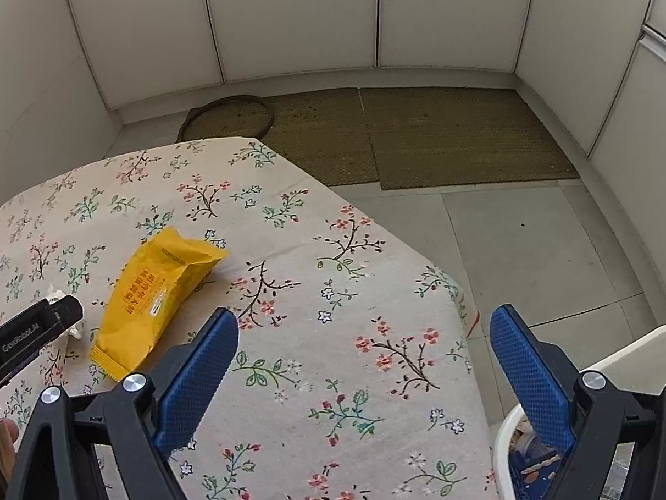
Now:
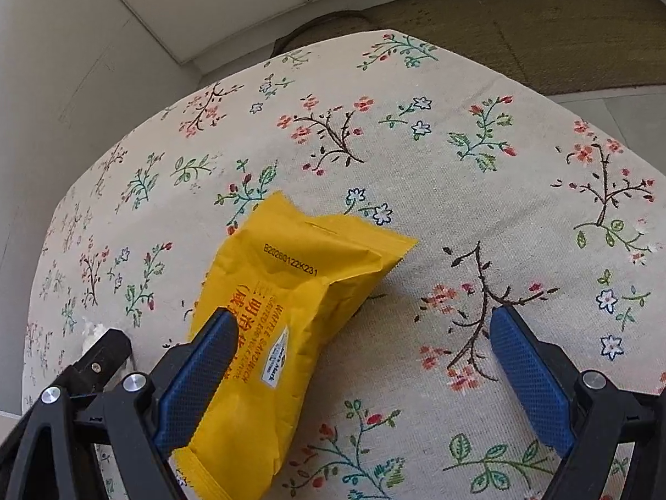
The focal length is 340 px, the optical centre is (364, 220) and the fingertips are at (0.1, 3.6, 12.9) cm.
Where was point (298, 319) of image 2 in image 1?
[171, 284]
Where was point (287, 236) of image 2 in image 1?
[173, 245]
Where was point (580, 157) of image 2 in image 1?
[339, 226]
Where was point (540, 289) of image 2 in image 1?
[290, 282]
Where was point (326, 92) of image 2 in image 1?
[207, 174]
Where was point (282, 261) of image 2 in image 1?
[168, 256]
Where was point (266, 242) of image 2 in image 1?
[162, 247]
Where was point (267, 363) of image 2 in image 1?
[153, 305]
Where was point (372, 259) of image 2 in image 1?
[207, 256]
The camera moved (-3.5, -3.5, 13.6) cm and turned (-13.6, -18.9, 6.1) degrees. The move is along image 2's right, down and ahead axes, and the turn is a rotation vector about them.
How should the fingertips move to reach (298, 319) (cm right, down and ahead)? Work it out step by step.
Same point in image 1: (171, 284)
Lens distortion: too large to triangulate
Depth ≈ 10.7 cm
Right of the camera ≈ -2.2 cm
Down from the camera ≈ 3.3 cm
Offset = (right, down, depth) − fingertips = (-2.2, 3.3, 10.7) − (0.1, 3.6, 12.9) = (-2.3, -0.3, -2.2) cm
If I closed now, would that point be between the fingertips? maybe
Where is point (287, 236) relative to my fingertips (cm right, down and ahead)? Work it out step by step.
Same point in image 1: (173, 245)
Lens distortion: too large to triangulate
Depth ≈ 12.6 cm
Right of the camera = (x − centre x) × depth ÷ focal length = (287 − 364) × 12.6 ÷ 340 = -2.9 cm
Down from the camera = (y − centre y) × depth ÷ focal length = (236 − 220) × 12.6 ÷ 340 = 0.6 cm
Offset = (right, down, depth) − fingertips = (-2.9, 0.6, 12.6) − (0.1, 3.6, 12.9) = (-3.0, -3.0, -0.3) cm
If I closed now, would that point be between the fingertips? no
